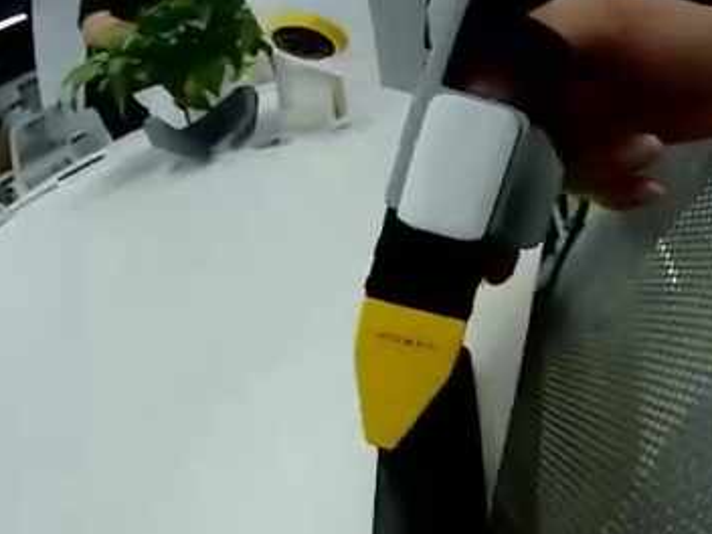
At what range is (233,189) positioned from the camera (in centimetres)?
44.4

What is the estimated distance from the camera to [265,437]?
0.17 metres

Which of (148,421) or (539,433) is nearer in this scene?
(539,433)

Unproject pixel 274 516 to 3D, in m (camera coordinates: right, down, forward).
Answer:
(-0.034, 0.088, 0.136)

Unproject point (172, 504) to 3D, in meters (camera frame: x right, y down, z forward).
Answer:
(-0.080, 0.089, 0.145)

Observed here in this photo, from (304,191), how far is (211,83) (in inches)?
12.22

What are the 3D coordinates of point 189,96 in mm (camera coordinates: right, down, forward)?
(-255, -266, 577)

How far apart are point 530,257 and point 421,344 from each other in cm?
17.5

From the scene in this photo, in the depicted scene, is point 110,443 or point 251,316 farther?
point 251,316

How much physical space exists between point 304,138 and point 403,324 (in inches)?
20.38

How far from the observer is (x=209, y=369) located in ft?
0.69

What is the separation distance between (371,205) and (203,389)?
214mm

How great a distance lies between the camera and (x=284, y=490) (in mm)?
146

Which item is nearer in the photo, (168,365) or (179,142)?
(168,365)

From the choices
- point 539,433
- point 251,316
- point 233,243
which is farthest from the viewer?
point 233,243

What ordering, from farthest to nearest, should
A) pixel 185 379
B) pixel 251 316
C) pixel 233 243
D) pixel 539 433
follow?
pixel 233 243 > pixel 251 316 > pixel 185 379 > pixel 539 433

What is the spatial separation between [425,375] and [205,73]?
60.2cm

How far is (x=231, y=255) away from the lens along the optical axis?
0.31 m

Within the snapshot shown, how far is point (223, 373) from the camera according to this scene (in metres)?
0.21

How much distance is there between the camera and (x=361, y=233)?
317 millimetres

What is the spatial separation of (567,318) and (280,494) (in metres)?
0.15

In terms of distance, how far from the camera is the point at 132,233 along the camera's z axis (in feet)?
1.29

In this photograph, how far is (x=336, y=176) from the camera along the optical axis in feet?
1.42
